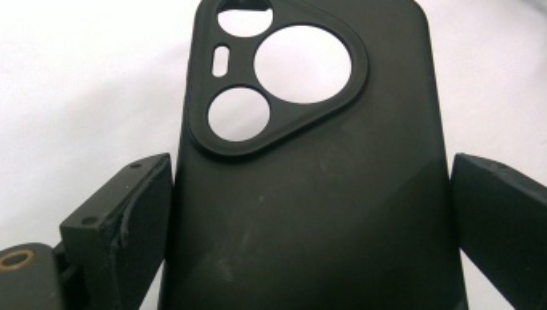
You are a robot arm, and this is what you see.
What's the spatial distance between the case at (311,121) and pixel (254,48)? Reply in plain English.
Approximately 28 mm.
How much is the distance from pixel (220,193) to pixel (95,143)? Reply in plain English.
It comes to 109 mm.
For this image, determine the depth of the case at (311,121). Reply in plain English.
Its depth is about 91 mm.
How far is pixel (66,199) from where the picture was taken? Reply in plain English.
152 mm, roughly.
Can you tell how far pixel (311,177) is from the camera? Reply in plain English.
Close to 87 mm.
